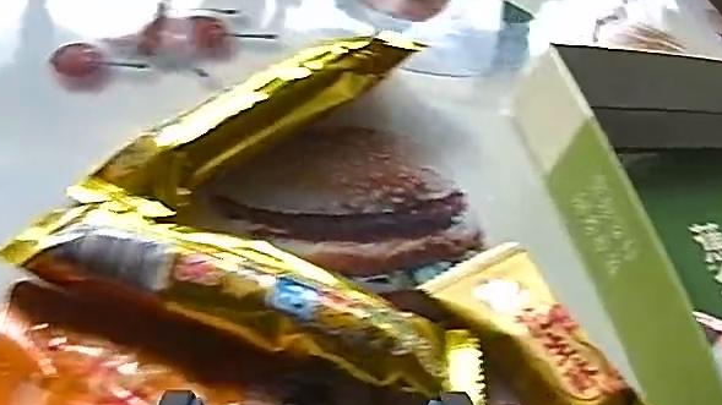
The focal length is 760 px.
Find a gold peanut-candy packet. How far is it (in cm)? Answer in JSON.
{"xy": [494, 293], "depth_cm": 22.6}
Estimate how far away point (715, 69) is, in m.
0.315
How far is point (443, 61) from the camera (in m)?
0.311
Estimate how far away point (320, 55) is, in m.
0.257
